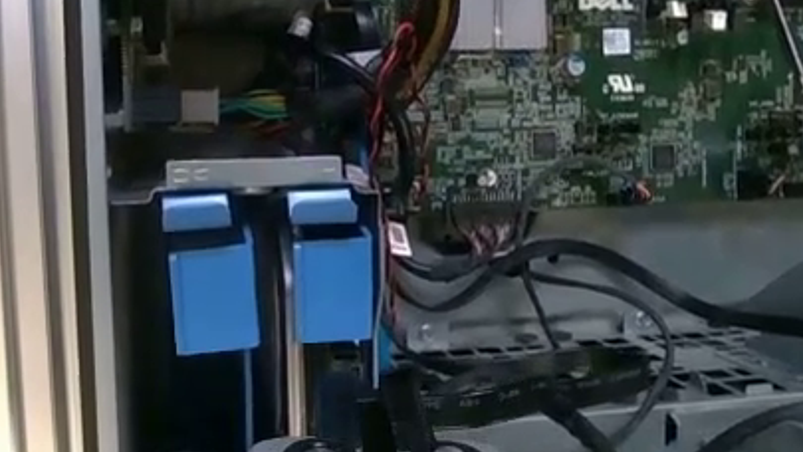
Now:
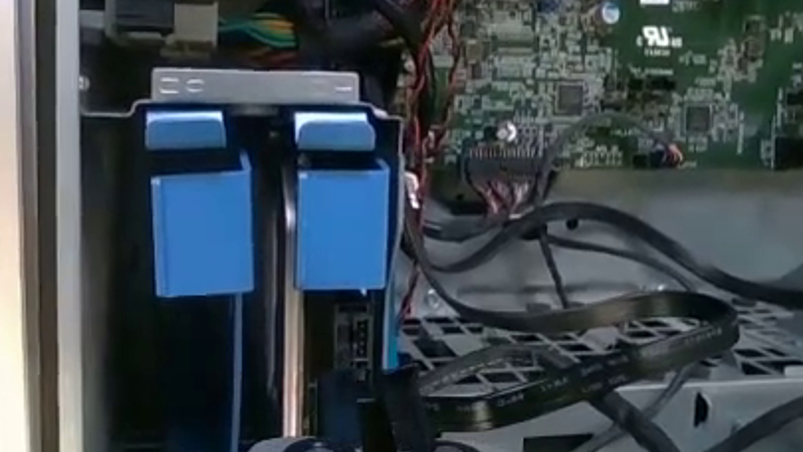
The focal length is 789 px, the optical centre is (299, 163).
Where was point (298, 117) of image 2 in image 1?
[291, 196]
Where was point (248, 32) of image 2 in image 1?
[246, 110]
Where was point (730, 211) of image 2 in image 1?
[700, 239]
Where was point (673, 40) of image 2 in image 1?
[636, 86]
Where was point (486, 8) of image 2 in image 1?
[462, 67]
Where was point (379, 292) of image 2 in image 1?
[369, 341]
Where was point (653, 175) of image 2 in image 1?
[625, 210]
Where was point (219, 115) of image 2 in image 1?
[223, 199]
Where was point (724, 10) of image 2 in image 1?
[682, 57]
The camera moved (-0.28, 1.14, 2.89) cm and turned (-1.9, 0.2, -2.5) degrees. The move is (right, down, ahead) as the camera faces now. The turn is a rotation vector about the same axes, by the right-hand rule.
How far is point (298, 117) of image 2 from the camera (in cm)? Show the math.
Same point in image 1: (291, 196)
Lens distortion: small
With the camera's turn undone = (291, 196) rotated by (1.9, -0.2, 2.5) degrees = (287, 169)
Shift in y = 169 − 117 = 52 px
Pixels from centre = 169 − 163 = 6 px
Depth = (focal length × move down − pixels from centre × move ahead) / shift = (789 × 1.14 − 6 × 2.89) / 52 = (899.46 − 17.34) / 52 = 882.12 / 52 = 17.0 cm
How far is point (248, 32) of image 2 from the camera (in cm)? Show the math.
Same point in image 1: (246, 110)
Lens distortion: small
With the camera's turn undone = (246, 110) rotated by (1.9, -0.2, 2.5) degrees = (246, 81)
Shift in y = 81 − 32 = 49 px
Pixels from centre = 81 − 163 = -82 px
Depth = (focal length × move down − pixels from centre × move ahead) / shift = (789 × 1.14 − (-82) × 2.89) / 49 = (899.46 − (-236.98)) / 49 = 1136.44 / 49 = 23.2 cm
